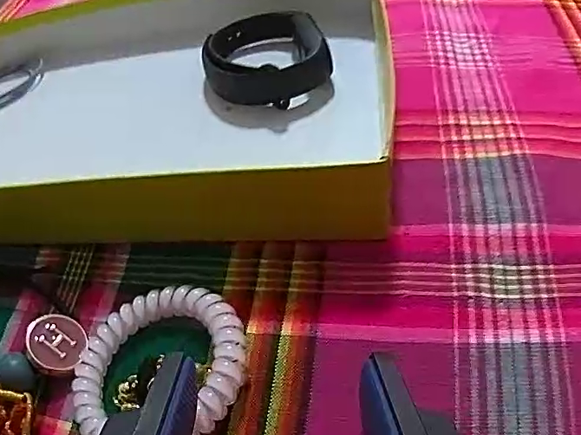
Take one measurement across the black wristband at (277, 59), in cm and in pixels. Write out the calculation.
True span ≈ 5.4 cm
Opposite edges: (205, 78), (328, 47)
Span in the image = √((328 − 205)² + (78 − 47)²) = 127 px
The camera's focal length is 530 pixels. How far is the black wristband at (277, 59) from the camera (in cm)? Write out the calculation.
Distance = focal length × true span ÷ span in the image = 530 × 5.4 ÷ 127 = 22.5 cm
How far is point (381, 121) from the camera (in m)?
0.203
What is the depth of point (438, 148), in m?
0.190
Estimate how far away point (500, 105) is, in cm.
20.0
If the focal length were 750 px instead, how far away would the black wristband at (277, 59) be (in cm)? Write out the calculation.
Distance = focal length × true span ÷ span in the image = 750 × 5.4 ÷ 127 = 31.9 cm
